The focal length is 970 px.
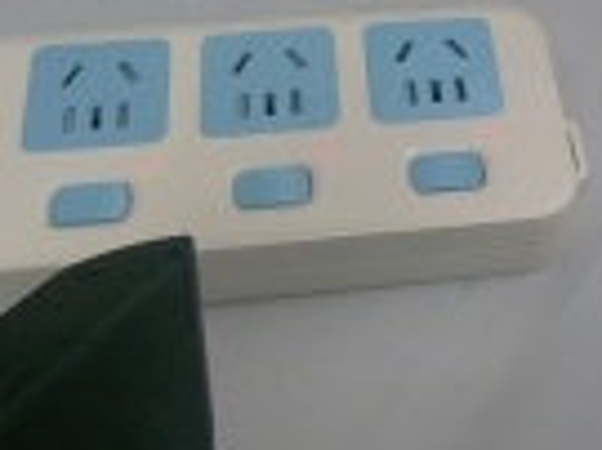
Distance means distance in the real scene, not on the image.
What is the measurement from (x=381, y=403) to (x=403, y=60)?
90 mm

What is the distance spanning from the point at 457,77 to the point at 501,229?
45 millimetres

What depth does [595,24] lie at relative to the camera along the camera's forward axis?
0.298 meters

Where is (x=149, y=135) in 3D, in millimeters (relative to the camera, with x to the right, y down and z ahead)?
(-35, -22, 254)

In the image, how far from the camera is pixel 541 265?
25.2 cm

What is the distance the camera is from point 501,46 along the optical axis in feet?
0.850

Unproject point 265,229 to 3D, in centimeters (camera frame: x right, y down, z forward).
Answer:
(-0.7, 0.1, 23.7)

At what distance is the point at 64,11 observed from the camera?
322 mm

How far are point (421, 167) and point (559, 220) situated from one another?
0.037m

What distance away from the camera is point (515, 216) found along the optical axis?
23.1 centimetres

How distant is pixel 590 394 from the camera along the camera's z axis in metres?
0.236

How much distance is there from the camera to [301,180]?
24.3cm

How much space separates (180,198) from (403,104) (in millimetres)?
59

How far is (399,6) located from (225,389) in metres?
0.135

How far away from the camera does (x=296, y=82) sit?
25.8cm

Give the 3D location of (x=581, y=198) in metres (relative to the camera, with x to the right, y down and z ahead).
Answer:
(0.079, -0.008, 0.265)

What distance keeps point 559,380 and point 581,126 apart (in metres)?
0.081

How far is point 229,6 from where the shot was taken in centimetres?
31.7
